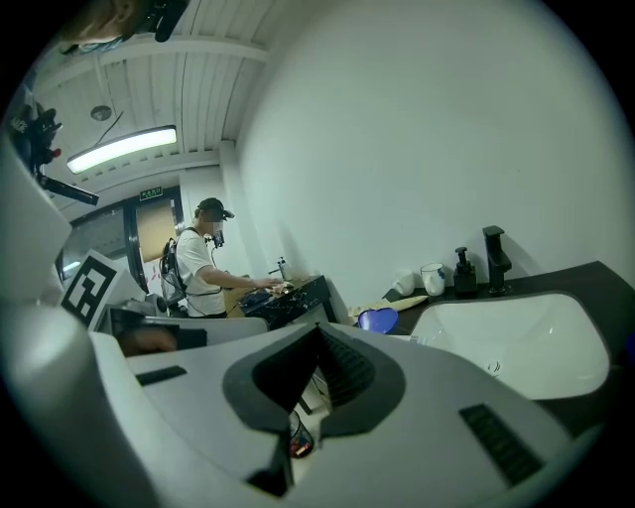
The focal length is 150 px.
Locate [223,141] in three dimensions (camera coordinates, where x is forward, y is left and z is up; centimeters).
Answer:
(168.0, 137.9, 162.8)

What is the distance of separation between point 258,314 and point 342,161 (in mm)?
816

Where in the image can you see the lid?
[377,318]

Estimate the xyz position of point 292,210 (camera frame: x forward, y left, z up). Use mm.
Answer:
(1027, 181, 293)

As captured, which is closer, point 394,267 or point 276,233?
point 394,267

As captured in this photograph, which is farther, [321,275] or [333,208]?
[321,275]

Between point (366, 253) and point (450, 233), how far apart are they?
0.35 metres

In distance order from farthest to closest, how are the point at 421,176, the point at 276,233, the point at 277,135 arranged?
1. the point at 276,233
2. the point at 277,135
3. the point at 421,176

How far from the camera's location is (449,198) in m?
0.35

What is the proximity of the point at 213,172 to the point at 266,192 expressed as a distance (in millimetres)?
1404

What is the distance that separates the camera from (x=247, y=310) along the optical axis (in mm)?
678

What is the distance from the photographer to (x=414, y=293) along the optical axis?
1.606 feet

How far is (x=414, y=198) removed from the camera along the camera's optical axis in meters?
0.44

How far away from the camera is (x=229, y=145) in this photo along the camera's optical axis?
67.78 inches

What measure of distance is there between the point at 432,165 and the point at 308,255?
0.84 meters

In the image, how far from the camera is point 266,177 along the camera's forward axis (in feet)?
3.94

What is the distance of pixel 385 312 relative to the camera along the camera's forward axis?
35.4 centimetres

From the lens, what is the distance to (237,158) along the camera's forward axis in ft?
5.68
